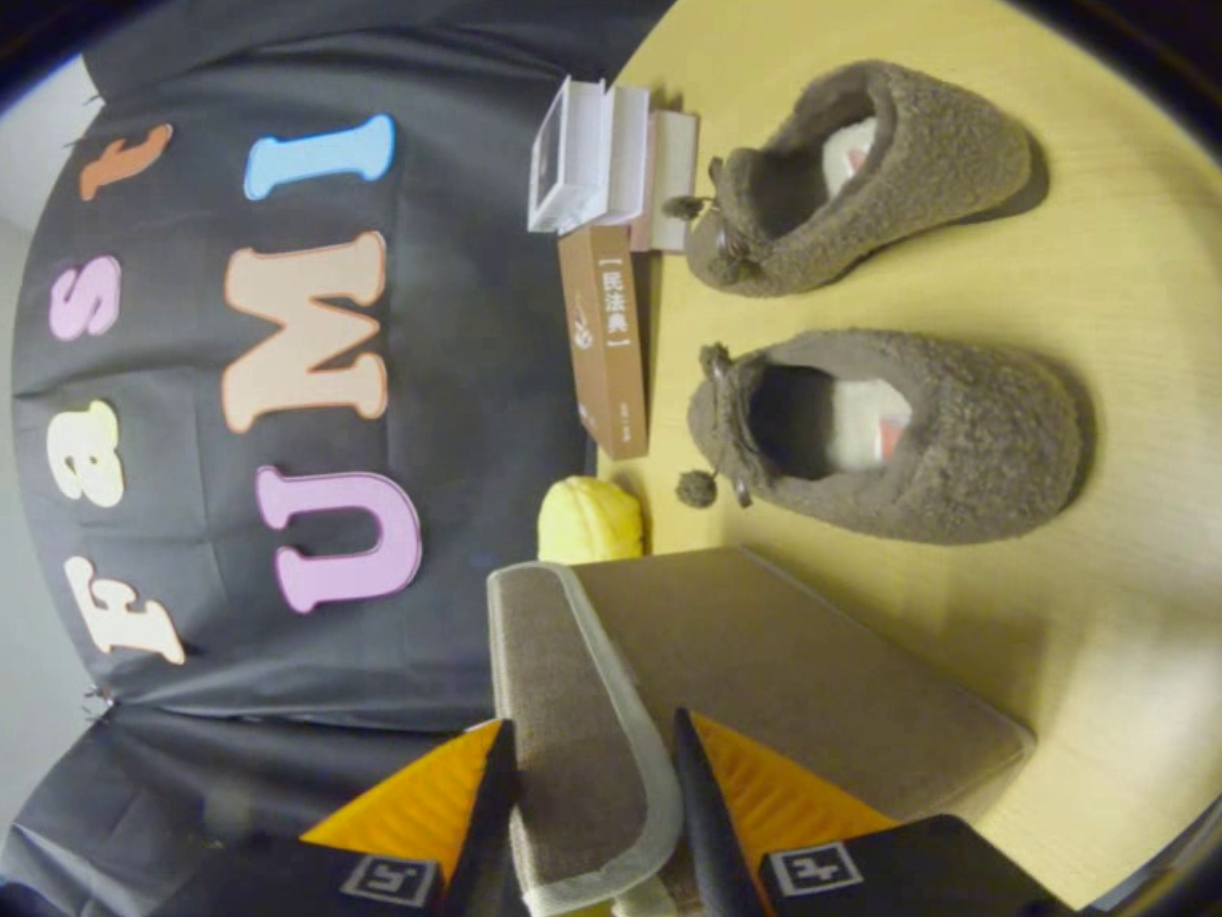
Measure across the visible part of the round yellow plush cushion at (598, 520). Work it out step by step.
True size ≈ 11.3 cm
Edge pixels: (539, 520), (641, 520)
Apparent size = 641 - 539 = 102 px
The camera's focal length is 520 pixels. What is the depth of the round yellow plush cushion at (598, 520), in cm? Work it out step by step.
Distance = focal length * true size / apparent size = 520 * 11.3 / 102 = 57.6 cm
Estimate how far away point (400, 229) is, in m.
0.714
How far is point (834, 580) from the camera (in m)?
0.266
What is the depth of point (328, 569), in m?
0.920
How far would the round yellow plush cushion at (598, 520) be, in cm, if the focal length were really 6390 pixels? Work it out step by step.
Distance = focal length * true size / apparent size = 6390 * 11.3 / 102 = 707.9 cm
